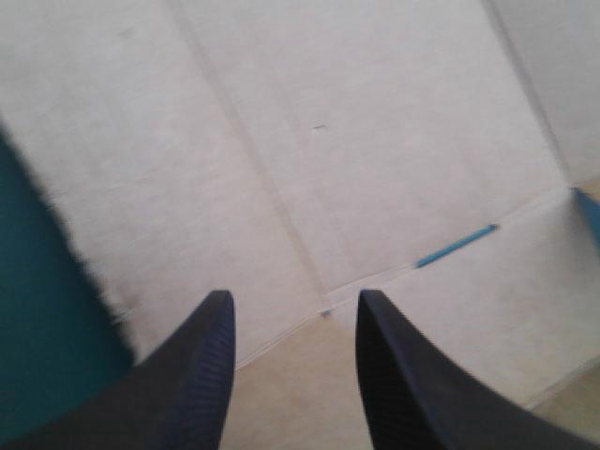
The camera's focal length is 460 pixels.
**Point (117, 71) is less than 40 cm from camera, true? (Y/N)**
Y.

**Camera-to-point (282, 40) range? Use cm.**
25.9 cm, roughly.

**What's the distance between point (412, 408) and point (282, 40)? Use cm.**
Somewhere around 22.2 cm.

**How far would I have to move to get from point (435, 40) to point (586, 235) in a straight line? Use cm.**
I'd say 15.5 cm.

